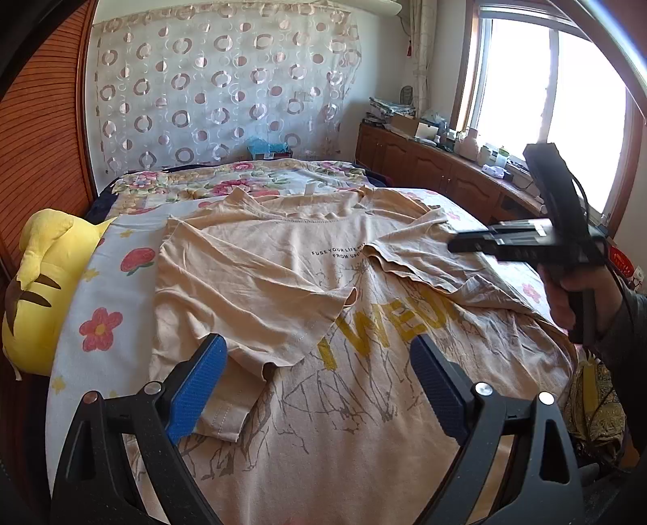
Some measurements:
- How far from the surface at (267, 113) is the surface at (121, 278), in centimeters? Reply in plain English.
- The distance separating the surface at (121, 278) and the surface at (267, 113) is roughly 197.1 centimetres.
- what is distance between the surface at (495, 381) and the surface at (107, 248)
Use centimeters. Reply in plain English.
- The vector from the surface at (495, 381) to the surface at (107, 248) has a length of 47.1 centimetres.
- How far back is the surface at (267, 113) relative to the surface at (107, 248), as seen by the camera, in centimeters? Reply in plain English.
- Seen from the camera, the surface at (267, 113) lies further off than the surface at (107, 248) by about 144.9 centimetres.
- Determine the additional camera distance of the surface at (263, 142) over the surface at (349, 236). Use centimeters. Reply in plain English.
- The additional distance from the camera to the surface at (263, 142), beyond the surface at (349, 236), is 146.5 centimetres.
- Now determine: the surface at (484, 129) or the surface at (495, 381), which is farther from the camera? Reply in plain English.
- Given the surface at (484, 129) and the surface at (495, 381), the farther one from the lens is the surface at (484, 129).
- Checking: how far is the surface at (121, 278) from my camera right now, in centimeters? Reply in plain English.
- The surface at (121, 278) appears at a camera distance of 21.9 centimetres.
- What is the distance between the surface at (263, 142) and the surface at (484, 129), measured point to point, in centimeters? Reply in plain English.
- The direct distance between the surface at (263, 142) and the surface at (484, 129) works out to 179.6 centimetres.
